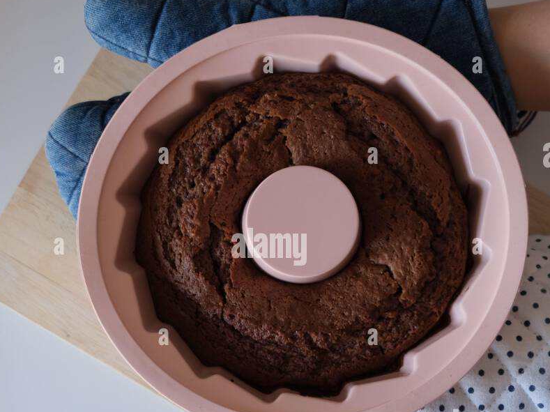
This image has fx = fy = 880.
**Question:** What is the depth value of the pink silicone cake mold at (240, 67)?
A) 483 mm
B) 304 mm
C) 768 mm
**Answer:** A) 483 mm

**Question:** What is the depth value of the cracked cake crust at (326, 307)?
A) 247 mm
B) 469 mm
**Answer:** B) 469 mm

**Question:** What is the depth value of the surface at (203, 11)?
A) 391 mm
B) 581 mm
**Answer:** B) 581 mm

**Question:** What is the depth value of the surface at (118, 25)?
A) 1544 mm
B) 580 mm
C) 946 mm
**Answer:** B) 580 mm

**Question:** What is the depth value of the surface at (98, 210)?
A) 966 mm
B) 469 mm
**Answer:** B) 469 mm

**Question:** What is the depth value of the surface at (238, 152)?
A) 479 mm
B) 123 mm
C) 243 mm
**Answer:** A) 479 mm

